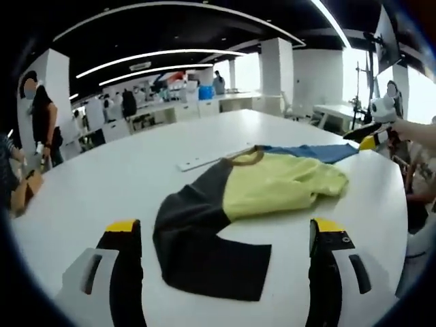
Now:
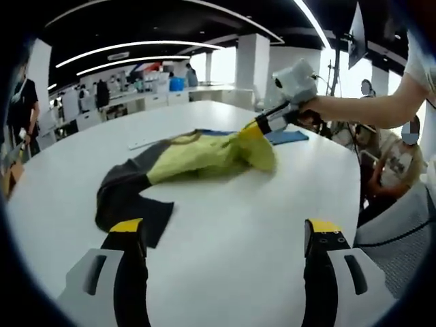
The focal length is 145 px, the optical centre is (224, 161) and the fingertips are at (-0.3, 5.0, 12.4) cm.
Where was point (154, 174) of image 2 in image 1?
[231, 208]
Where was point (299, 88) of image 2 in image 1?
[386, 111]
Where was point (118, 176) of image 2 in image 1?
[181, 211]
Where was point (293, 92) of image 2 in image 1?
[381, 114]
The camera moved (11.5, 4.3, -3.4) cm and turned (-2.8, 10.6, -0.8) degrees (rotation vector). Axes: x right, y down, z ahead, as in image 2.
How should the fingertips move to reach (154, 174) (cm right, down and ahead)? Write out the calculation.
Match in image 1: (231, 208)
Lens distortion: too large to triangulate
Depth ≈ 26.8 cm
Right of the camera ≈ -14.1 cm
Down from the camera ≈ 2.8 cm
Offset = (right, down, depth) - fingertips = (-14.1, 2.8, 26.8) - (-0.3, 5.0, 12.4) = (-13.8, -2.2, 14.4) cm
If I closed now, would that point be between the fingertips? no
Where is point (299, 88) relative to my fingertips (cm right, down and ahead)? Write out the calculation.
Match in image 1: (386, 111)
Lens distortion: too large to triangulate
Depth ≈ 20.0 cm
Right of the camera ≈ 12.8 cm
Down from the camera ≈ -12.4 cm
Offset = (right, down, depth) - fingertips = (12.8, -12.4, 20.0) - (-0.3, 5.0, 12.4) = (13.1, -17.4, 7.6) cm
If I closed now, would that point be between the fingertips? no
